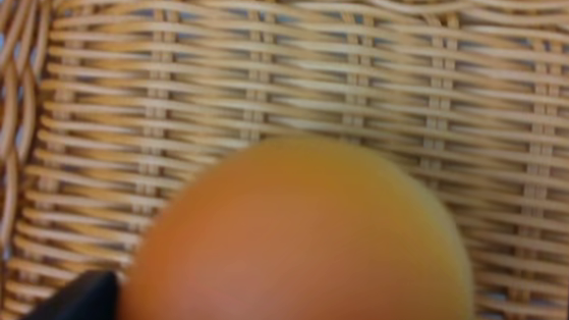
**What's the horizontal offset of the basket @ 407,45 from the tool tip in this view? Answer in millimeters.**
Right by 19 mm

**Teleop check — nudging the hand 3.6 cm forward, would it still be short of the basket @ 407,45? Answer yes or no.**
Yes

